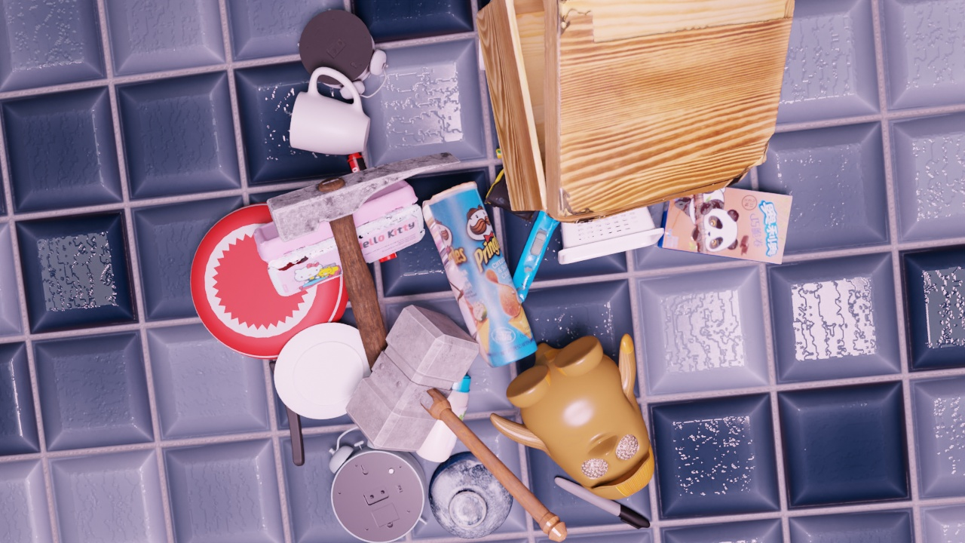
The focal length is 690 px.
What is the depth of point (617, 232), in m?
0.844
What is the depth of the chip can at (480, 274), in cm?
87.7
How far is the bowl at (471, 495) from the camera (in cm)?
90.3
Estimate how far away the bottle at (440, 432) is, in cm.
90.3
